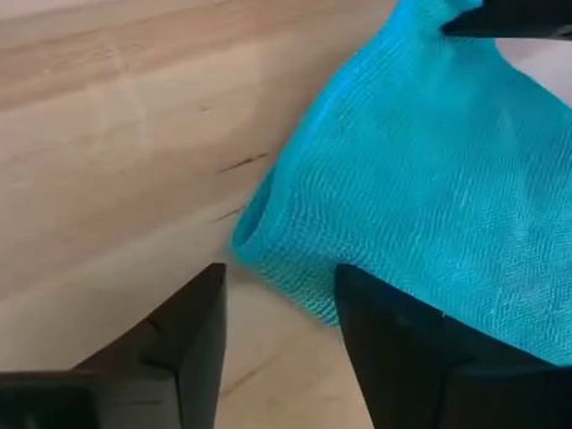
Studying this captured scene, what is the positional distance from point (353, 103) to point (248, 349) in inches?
3.19

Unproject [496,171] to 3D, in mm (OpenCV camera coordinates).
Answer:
(77, -16, 156)

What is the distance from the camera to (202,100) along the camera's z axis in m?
0.122

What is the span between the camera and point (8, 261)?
0.291 feet

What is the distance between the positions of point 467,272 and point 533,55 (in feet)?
0.443

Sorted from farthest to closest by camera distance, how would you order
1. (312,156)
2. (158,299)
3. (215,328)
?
(312,156) > (158,299) > (215,328)

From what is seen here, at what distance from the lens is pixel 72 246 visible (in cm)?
9.5

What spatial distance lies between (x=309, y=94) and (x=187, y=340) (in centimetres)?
10.0

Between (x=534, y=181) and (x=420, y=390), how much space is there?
0.127 m

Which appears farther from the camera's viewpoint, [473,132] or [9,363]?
[473,132]

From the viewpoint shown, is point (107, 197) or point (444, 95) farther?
point (444, 95)

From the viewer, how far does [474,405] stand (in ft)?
0.186

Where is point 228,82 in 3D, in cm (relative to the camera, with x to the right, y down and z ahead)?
(-1.8, -4.2, 12.7)

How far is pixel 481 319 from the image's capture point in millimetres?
139

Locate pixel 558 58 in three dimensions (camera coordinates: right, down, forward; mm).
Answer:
(140, -81, 220)

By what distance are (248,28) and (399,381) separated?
11.6 cm

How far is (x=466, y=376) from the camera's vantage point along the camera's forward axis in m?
0.059

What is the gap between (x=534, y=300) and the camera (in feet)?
0.496

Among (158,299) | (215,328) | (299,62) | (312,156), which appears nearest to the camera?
(215,328)

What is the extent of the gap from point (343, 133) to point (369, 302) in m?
0.060

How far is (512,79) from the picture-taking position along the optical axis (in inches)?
6.66

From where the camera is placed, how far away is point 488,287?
5.63 inches
